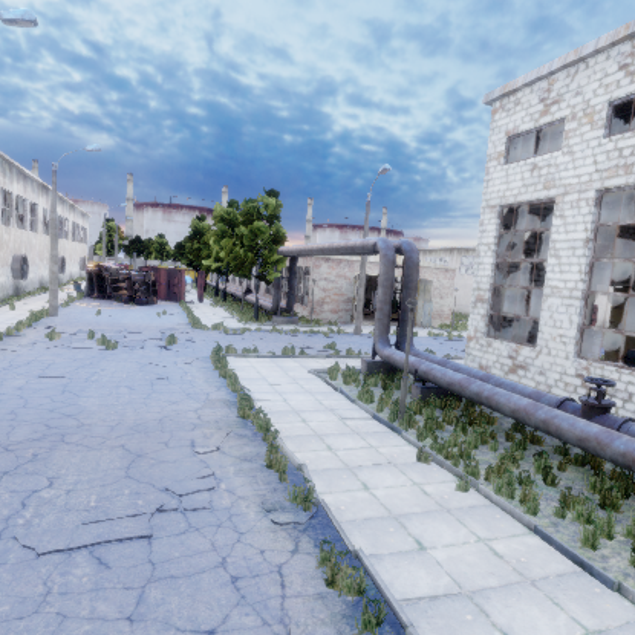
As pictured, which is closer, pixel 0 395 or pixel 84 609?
pixel 84 609

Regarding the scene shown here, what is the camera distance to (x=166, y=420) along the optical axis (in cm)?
1200

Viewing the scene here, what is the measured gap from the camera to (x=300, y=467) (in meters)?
9.40

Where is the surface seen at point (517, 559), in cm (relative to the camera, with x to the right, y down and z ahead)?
(287, 346, 673)

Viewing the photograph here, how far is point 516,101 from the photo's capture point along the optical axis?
18.1m

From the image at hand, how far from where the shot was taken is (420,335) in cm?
3392

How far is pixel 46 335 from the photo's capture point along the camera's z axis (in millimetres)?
22041

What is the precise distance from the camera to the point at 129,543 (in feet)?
21.8

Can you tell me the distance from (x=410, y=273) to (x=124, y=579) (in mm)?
14622

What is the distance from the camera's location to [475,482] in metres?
9.04

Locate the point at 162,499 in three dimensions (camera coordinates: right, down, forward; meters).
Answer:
(-2.48, 2.96, 7.95)

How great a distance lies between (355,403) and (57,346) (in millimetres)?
13071

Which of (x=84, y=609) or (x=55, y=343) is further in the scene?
(x=55, y=343)

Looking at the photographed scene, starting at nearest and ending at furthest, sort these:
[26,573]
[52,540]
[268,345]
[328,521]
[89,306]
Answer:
1. [26,573]
2. [52,540]
3. [328,521]
4. [268,345]
5. [89,306]

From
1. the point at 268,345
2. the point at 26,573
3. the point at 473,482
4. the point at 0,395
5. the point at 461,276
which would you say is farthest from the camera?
the point at 461,276

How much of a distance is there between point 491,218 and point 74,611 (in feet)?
59.7

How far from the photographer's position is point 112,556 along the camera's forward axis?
6344mm

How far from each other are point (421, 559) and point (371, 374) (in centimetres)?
1242

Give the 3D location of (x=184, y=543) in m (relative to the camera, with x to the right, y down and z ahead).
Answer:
(-1.81, 3.12, 6.71)

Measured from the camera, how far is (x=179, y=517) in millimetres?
7395

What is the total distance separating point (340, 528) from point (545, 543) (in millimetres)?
3161

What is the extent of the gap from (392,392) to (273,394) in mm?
3778

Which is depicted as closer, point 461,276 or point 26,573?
point 26,573
